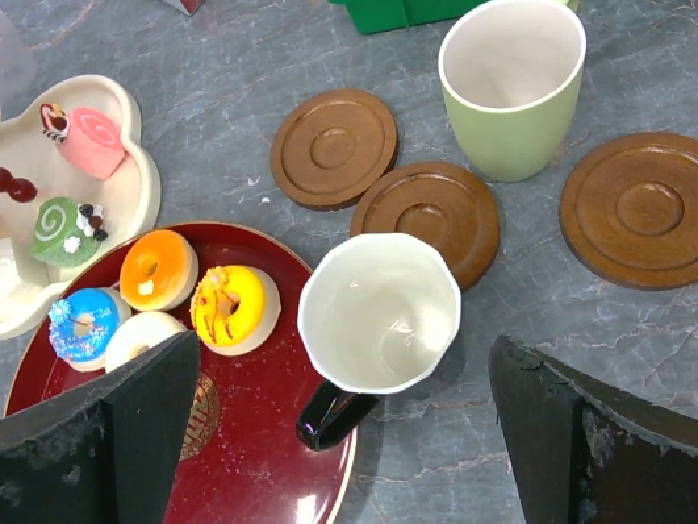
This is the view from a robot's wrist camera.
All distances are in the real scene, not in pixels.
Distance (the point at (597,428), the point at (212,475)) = 34cm
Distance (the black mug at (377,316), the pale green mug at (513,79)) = 19cm
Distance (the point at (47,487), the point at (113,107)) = 53cm
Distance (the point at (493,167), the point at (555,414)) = 28cm
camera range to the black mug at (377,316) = 32cm
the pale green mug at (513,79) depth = 36cm
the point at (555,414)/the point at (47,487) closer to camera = The point at (47,487)
